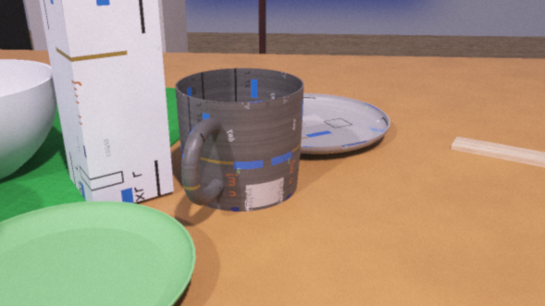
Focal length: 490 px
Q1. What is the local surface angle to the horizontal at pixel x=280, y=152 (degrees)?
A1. 88 deg

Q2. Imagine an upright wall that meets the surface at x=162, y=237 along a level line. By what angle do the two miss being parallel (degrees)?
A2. 62 deg

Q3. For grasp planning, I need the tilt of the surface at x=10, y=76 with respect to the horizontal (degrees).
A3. 85 deg

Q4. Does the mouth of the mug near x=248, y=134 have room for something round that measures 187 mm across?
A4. No

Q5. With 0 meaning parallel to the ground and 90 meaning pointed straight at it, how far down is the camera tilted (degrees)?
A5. 24 deg

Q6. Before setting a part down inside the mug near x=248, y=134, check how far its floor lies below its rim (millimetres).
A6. 70 mm

